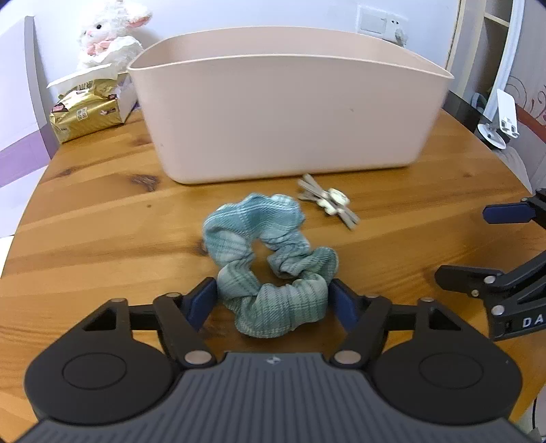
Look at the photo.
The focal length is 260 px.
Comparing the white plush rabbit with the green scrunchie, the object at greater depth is the white plush rabbit.
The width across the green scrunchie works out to 0.06 m.
